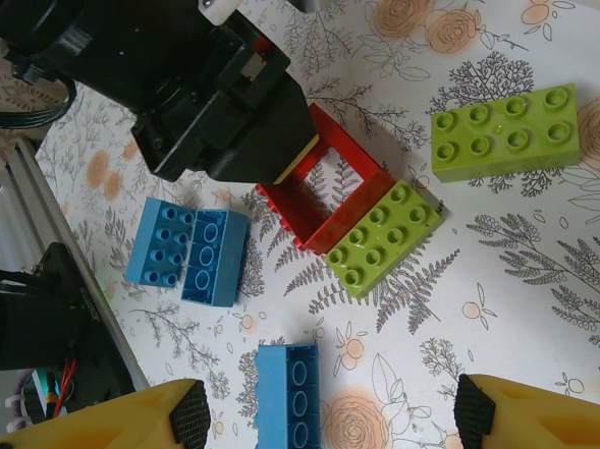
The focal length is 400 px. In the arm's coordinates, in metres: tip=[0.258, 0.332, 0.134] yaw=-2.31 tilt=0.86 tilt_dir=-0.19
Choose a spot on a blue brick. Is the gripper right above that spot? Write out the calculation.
Blue brick: at (288, 445)
Where the gripper would land: (455, 370)
Error right in the picture ≈ -0.081 m
Error up in the picture ≈ -0.036 m
Picture right, in the arm's axes = (cos(yaw), sin(yaw)) = (cos(-2.31), sin(-2.31)) = (-0.674, -0.739)
Picture up, in the arm's axes = (-sin(yaw), cos(yaw)) = (0.739, -0.674)
Move = error right × picture right + error up × picture up = -0.081 × (-0.674, -0.739) + (-0.036) × (0.739, -0.674) = (0.028, 0.084) m
New position = tip + move = (0.258, 0.332) + (0.028, 0.084) = (0.286, 0.416) m
Length of the move = √(0.028² + 0.084²) = 0.089 m
Lined up (within 0.02 m)? 0.089 ≥ 0.02, so no
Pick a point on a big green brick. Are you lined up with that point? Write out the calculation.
Big green brick: at (526, 131)
Where the gripper would land: (455, 370)
Error right in the picture ≈ 0.046 m
Error up in the picture ≈ 0.104 m
Picture right, in the arm's axes = (cos(yaw), sin(yaw)) = (cos(-2.31), sin(-2.31)) = (-0.674, -0.739)
Picture up, in the arm's axes = (-sin(yaw), cos(yaw)) = (0.739, -0.674)
Move = error right × picture right + error up × picture up = 0.046 × (-0.674, -0.739) + 0.104 × (0.739, -0.674) = (0.046, -0.104) m
New position = tip + move = (0.258, 0.332) + (0.046, -0.104) = (0.304, 0.228) m
Length of the move = √(0.046² + (-0.104)²) = 0.114 m
Lined up (within 0.02 m)? 0.114 ≥ 0.02, so no
